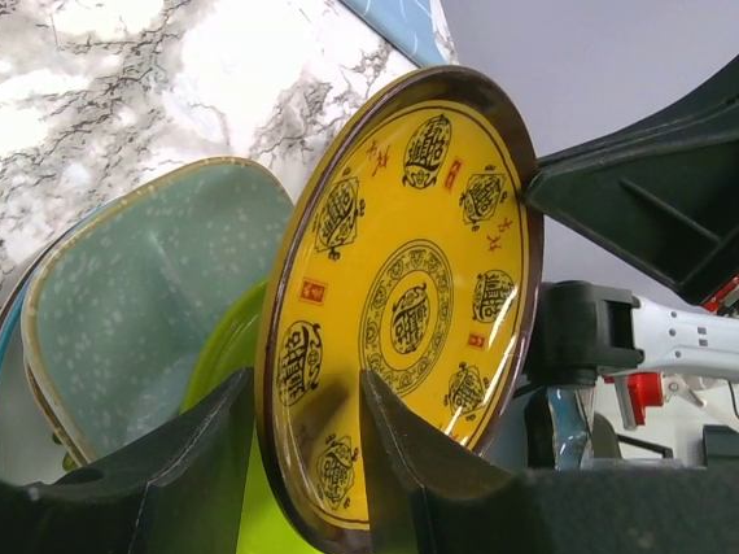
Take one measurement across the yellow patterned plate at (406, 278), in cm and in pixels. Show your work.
True span ≈ 14.3 cm
Opposite edges: (317, 547), (481, 75)
Span in the image = √((481 - 317)² + (547 - 75)²) = 500 px
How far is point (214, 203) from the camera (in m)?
0.202
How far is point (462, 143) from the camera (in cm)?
16.4
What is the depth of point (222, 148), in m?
0.280
